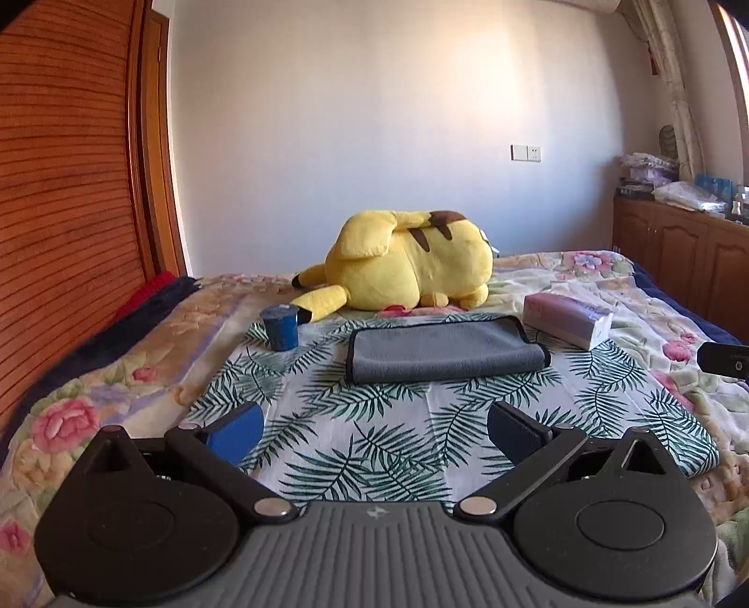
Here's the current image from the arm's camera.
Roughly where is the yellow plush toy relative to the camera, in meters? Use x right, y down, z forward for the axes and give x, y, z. 0.022, -0.142, 0.742
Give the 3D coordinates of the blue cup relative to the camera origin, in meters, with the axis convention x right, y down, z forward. -0.163, -0.011, 0.559
